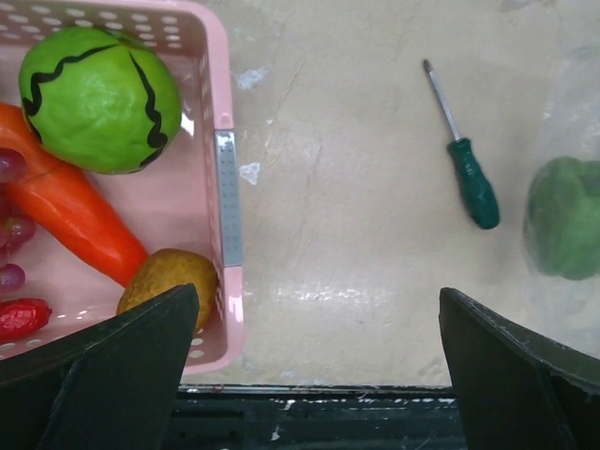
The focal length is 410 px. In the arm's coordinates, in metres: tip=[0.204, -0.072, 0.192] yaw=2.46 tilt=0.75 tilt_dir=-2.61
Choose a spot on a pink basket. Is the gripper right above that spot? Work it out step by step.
Pink basket: at (172, 201)
Spot straight below the gripper: (254, 223)
Error right in the picture ≈ -0.060 m
Error up in the picture ≈ 0.020 m
Picture right, in the arm's axes = (cos(yaw), sin(yaw)) = (cos(2.46), sin(2.46)) = (-0.777, 0.630)
Picture up, in the arm's axes = (-sin(yaw), cos(yaw)) = (-0.630, -0.777)
Move = error right × picture right + error up × picture up = -0.060 × (-0.777, 0.630) + 0.020 × (-0.630, -0.777) = (0.034, -0.053) m
Target = tip + move = (0.204, -0.072) + (0.034, -0.053) = (0.238, -0.125) m
Length of the move = √(0.034² + (-0.053)²) = 0.063 m
Lined up (within 0.02 m)? 0.063 ≥ 0.02, so no
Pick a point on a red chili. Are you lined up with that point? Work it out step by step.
Red chili: at (21, 316)
Spot straight below the gripper: (254, 223)
Error right in the picture ≈ -0.155 m
Error up in the picture ≈ -0.052 m
Picture right, in the arm's axes = (cos(yaw), sin(yaw)) = (cos(2.46), sin(2.46)) = (-0.777, 0.630)
Picture up, in the arm's axes = (-sin(yaw), cos(yaw)) = (-0.630, -0.777)
Move = error right × picture right + error up × picture up = -0.155 × (-0.777, 0.630) + (-0.052) × (-0.630, -0.777) = (0.153, -0.057) m
Target = tip + move = (0.204, -0.072) + (0.153, -0.057) = (0.357, -0.129) m
Length of the move = √(0.153² + (-0.057)²) = 0.163 m
Lined up (within 0.02 m)? 0.163 ≥ 0.02, so no
